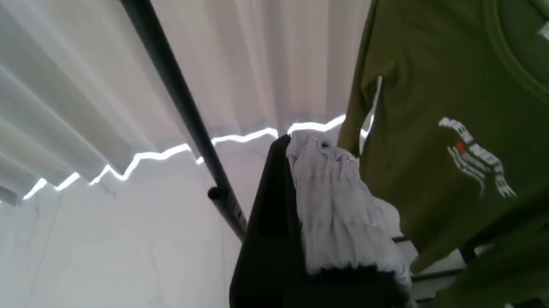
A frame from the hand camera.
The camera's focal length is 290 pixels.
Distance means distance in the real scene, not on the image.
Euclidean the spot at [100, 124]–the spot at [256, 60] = 68.7 cm
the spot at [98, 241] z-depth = 122.0 cm
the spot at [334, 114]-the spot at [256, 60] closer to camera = The spot at [256, 60]
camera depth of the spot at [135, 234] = 122.1 cm
